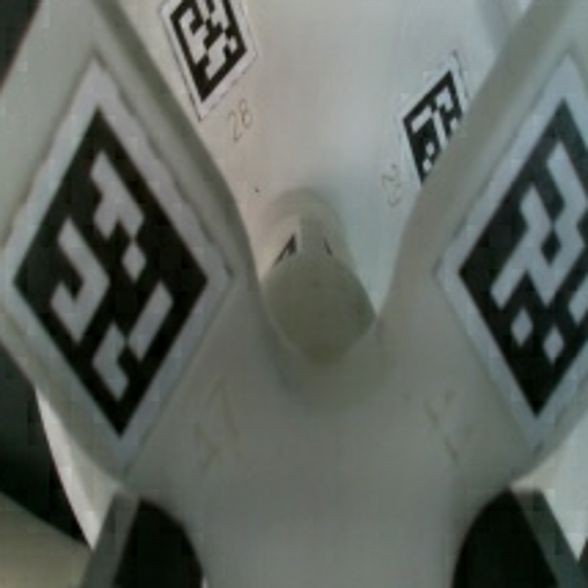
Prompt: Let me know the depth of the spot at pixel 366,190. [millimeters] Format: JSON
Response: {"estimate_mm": 165}

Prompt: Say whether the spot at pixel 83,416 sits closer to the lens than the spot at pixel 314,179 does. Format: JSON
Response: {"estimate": true}

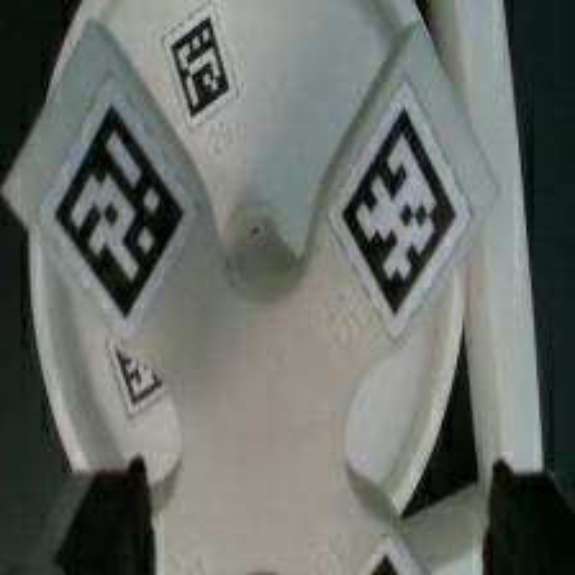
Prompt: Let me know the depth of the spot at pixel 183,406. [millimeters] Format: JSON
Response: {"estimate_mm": 95}

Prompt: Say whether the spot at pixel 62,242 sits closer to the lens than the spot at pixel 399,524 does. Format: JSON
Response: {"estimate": true}

